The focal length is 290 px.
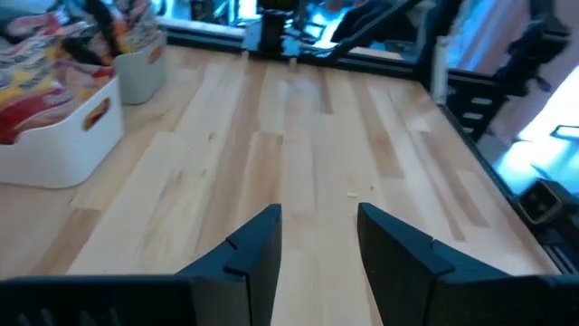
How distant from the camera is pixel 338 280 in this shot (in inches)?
11.02

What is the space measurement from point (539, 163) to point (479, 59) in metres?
1.142

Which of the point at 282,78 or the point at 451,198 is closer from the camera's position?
the point at 451,198

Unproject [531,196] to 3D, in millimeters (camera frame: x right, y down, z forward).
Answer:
(307, 39, 372)

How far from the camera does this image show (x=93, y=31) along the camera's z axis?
1.332 ft

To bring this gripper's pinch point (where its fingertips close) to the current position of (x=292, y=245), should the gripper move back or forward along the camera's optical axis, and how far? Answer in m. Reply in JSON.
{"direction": "forward", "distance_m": 0.192}

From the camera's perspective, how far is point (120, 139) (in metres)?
0.390

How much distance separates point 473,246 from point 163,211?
13.79 inches

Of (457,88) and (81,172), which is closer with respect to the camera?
(81,172)

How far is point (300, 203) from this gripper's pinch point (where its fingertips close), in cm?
24.0

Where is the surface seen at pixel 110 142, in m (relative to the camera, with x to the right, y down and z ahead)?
(-0.228, -0.030, 0.366)

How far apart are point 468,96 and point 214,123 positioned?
2.064ft

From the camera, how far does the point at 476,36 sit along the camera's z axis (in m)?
2.772

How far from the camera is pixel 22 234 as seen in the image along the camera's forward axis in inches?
10.50

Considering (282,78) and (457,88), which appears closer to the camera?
(282,78)

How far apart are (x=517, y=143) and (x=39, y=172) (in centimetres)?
287.7

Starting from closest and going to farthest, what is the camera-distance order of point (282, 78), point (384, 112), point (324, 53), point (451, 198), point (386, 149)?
point (451, 198) → point (386, 149) → point (384, 112) → point (282, 78) → point (324, 53)

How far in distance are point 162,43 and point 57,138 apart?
0.277 m

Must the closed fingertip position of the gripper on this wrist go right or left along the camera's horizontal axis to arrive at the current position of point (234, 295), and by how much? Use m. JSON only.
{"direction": "left", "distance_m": 0.020}

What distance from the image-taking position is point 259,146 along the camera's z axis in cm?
42.1

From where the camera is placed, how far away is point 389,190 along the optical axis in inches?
15.31

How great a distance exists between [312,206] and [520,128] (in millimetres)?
2841

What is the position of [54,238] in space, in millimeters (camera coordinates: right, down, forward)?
(-220, 67, 268)

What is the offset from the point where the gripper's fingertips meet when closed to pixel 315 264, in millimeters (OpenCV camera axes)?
(12, 78, 180)

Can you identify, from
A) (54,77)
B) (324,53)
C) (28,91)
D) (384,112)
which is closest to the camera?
(28,91)

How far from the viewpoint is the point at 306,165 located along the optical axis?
40.4 centimetres

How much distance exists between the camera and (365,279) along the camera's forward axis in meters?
0.285
